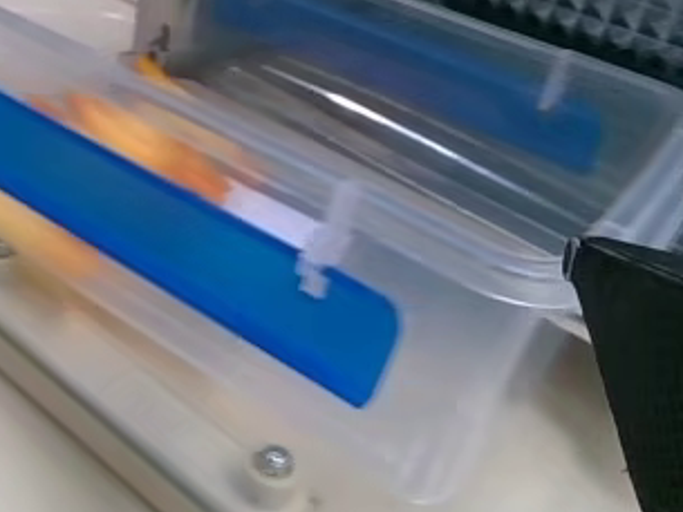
Operator: depth from camera for the spot at pixel 135,195
Robot: It's 195 millimetres away.
Operator: Judge whether the spot at pixel 41,305 lies more than 200 millimetres away from the camera.
Robot: yep
Operator: Where along the depth axis is the spot at pixel 19,434, counting from the camera?
Robot: Looks like 224 millimetres.
Operator: Measure the spot at pixel 135,195 to the spot at pixel 162,19, straight line.
Robot: Looks like 167 millimetres.
